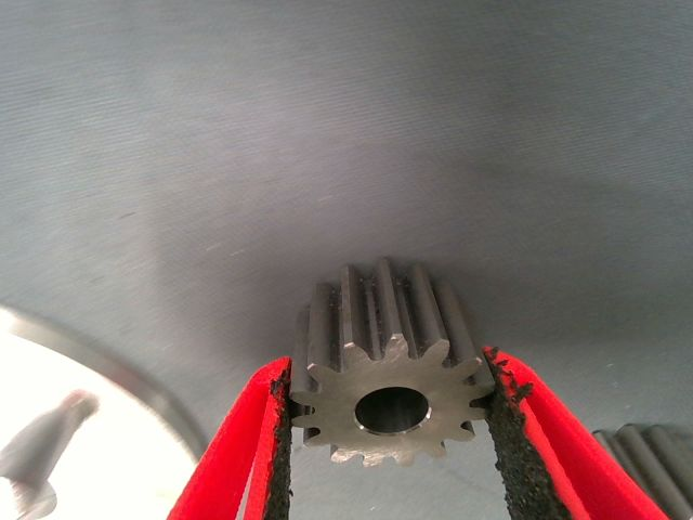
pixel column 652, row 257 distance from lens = 10.2 centimeters.
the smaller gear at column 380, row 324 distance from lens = 8.2 centimeters.
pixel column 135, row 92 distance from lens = 7.5 centimeters.
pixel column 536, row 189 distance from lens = 9.1 centimeters.
